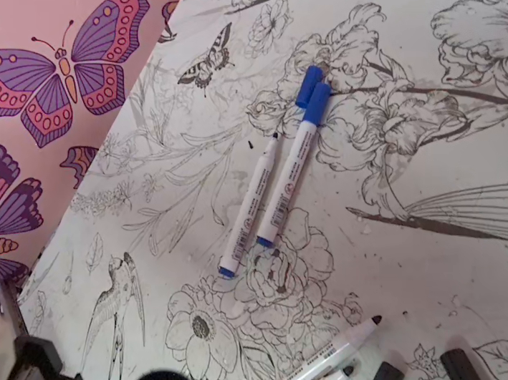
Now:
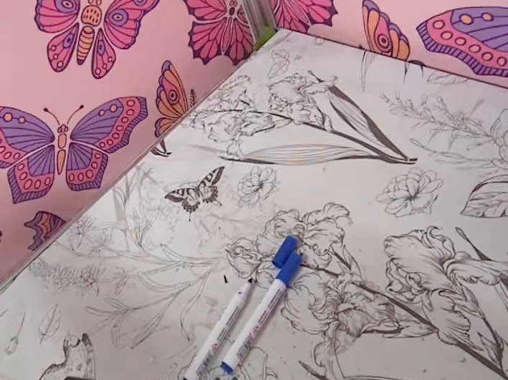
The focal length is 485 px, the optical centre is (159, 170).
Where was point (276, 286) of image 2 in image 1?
[304, 130]
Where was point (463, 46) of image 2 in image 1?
out of view
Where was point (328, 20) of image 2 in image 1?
out of view
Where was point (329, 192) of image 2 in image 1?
out of view
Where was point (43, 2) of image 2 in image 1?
out of view
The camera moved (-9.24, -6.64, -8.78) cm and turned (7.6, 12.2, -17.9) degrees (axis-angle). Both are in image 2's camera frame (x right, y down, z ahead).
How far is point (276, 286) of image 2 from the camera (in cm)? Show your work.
Match in image 1: (304, 130)
Lens distortion: small, but non-square pixels can throw off triangulation
Depth by eye ≈ 50.5 cm
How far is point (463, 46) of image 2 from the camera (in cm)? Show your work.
Match in image 1: out of view, so can't triangulate
Depth by eye ≈ 57.9 cm
